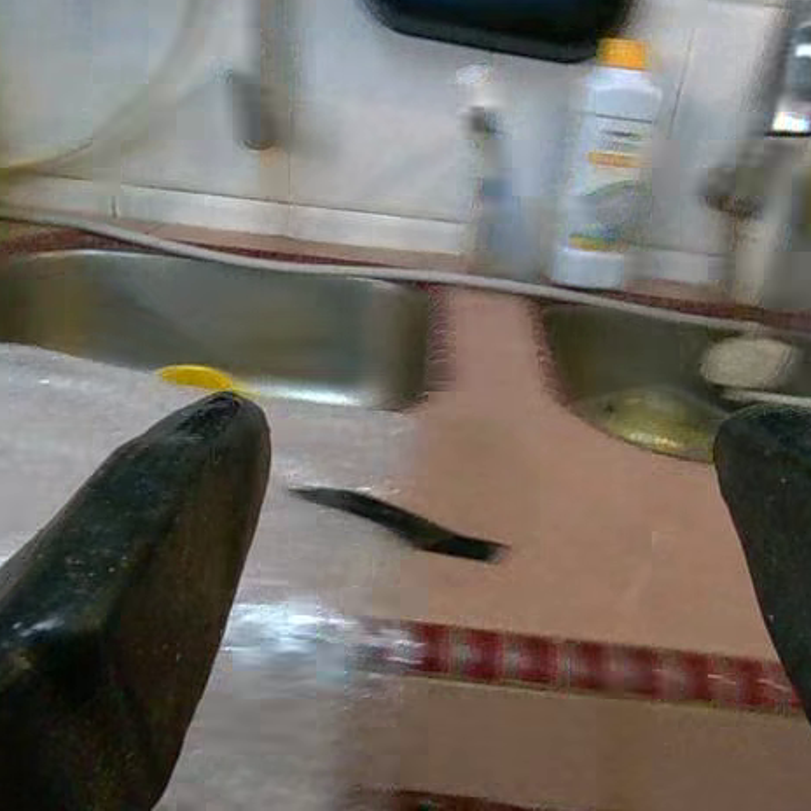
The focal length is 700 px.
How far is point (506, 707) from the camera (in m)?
0.252
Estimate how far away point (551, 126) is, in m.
0.705
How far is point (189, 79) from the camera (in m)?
0.697
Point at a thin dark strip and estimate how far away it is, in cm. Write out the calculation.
Location: (394, 519)
Opposite edges: (303, 486), (496, 560)
Span in pixels = √((496 - 303)² + (560 - 486)²) = 207 px
Actual span ≈ 8.9 cm
Depth = focal length · actual span / span in pixels = 700 · 8.9 / 207 = 30.1 cm
